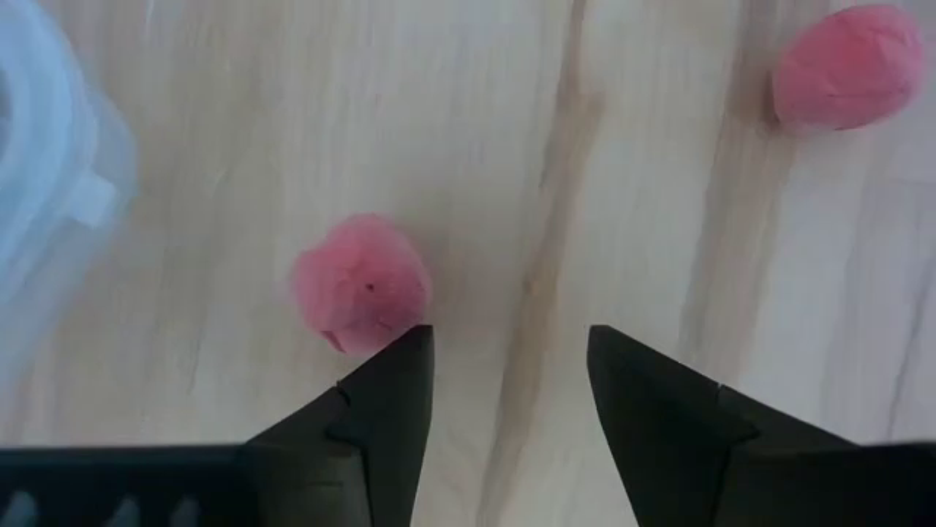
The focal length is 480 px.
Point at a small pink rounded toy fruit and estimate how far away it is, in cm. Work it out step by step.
Pixel: (361, 286)
Edges: (309, 324), (413, 248)
Apparent size = sqrt((413 - 309)^2 + (324 - 248)^2) = 129 px
Physical size: about 3.2 cm
Depth = focal length * physical size / apparent size = 480 * 3.2 / 129 = 11.9 cm
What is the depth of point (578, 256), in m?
0.130
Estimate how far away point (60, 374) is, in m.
0.121
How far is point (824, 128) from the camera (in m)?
0.123
